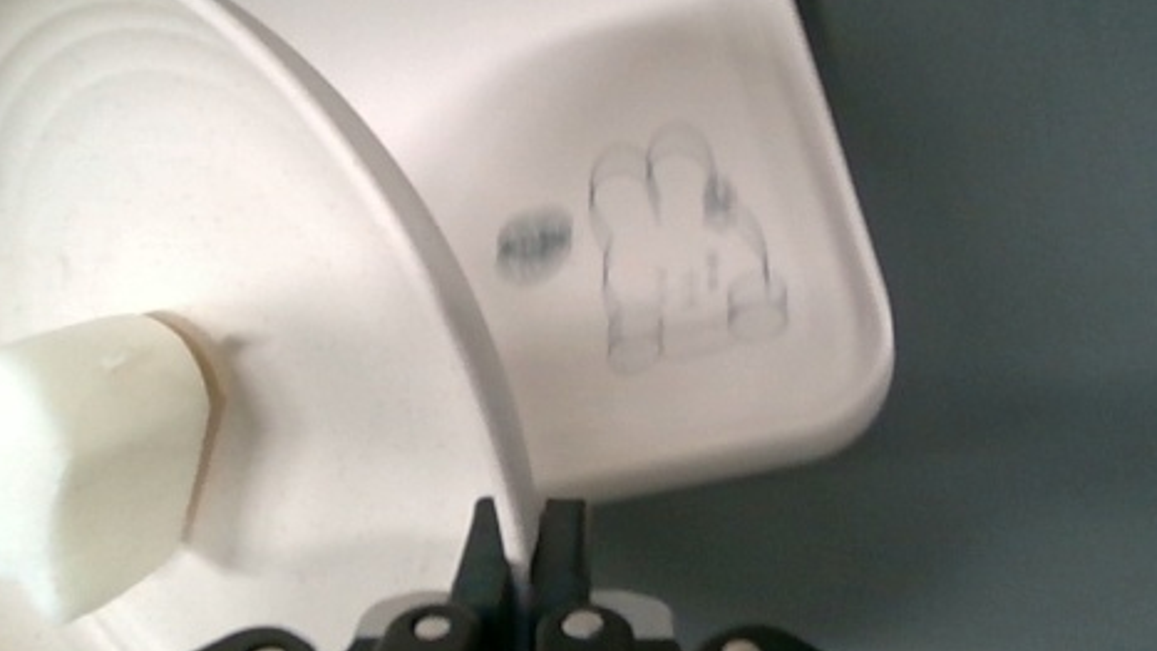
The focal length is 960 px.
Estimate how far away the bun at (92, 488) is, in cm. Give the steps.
Actual size ≈ 5.8 cm
Edge pixels: (37, 336), (129, 588)
Apparent size = √((129 − 37)² + (588 − 336)²) = 268 px
Distance from the camera = focal length × actual size / apparent size = 960 × 5.8 / 268 = 20.8 cm
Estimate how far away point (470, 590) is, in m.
0.132
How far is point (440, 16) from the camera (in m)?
0.312
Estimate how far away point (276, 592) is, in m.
0.202
